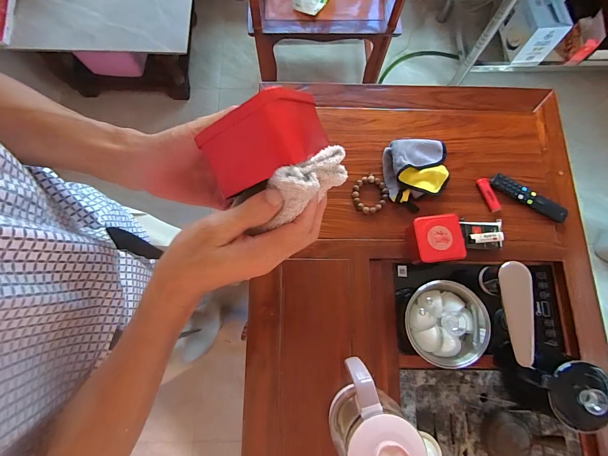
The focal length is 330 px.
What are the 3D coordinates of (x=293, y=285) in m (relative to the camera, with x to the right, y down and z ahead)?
(-0.023, 0.125, 0.712)

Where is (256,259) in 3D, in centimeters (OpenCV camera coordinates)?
(-3.9, 2.6, 26.9)

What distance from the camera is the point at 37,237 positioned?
0.875ft

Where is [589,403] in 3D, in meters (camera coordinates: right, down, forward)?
(0.478, 0.294, 0.544)

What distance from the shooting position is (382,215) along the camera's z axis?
75.3cm

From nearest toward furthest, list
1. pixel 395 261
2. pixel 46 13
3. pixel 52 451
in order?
pixel 52 451
pixel 395 261
pixel 46 13

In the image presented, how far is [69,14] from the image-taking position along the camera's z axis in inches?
46.63

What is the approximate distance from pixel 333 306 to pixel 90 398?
482 millimetres

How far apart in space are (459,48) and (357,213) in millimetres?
1473

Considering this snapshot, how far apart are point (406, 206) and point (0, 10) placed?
1515mm

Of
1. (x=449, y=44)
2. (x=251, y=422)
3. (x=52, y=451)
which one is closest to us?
(x=52, y=451)

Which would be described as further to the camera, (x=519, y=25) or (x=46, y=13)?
(x=519, y=25)

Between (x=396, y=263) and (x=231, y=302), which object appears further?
(x=231, y=302)

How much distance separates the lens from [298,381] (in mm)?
653

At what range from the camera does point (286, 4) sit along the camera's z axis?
1.345m

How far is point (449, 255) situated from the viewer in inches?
26.22

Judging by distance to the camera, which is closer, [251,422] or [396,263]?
[251,422]

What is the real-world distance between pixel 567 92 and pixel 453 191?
62.35 inches

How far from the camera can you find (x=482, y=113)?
2.656 ft

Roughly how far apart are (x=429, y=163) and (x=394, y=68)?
1184mm

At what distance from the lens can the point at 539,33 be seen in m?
1.303

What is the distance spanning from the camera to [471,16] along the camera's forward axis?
165.7 cm

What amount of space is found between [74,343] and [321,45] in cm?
177.9
